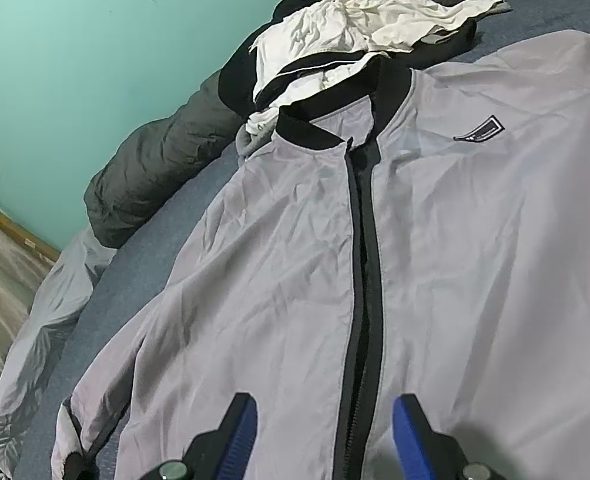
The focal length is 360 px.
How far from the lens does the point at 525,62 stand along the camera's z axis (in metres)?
0.272

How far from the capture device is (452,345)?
0.485 feet

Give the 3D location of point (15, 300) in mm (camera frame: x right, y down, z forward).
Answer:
(-1469, 224, 1460)

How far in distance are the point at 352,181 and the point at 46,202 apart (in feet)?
5.856

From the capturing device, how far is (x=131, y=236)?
113.1 cm

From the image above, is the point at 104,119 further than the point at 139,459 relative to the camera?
Yes

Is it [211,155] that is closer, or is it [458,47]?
[458,47]

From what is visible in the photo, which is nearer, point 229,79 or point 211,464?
point 211,464

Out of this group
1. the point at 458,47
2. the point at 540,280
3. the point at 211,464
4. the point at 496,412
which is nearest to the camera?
the point at 211,464

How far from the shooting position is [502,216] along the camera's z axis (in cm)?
17.8

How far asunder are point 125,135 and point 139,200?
1.439 ft

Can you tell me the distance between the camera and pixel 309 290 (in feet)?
0.836

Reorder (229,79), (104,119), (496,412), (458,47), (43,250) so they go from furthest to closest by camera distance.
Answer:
(43,250)
(104,119)
(229,79)
(458,47)
(496,412)

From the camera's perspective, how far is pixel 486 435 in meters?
0.109

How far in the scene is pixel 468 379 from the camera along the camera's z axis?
132 mm

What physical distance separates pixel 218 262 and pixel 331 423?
0.209m

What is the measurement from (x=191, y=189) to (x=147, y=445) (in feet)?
2.398

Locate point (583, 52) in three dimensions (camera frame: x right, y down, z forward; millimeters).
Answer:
(252, -192, 220)

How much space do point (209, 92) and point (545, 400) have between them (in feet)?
3.202

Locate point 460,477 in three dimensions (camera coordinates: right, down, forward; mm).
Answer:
(39, 54, 65)

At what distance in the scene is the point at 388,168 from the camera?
268 millimetres

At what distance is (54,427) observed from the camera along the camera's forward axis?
542mm

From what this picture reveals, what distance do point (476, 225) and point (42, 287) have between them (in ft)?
5.750
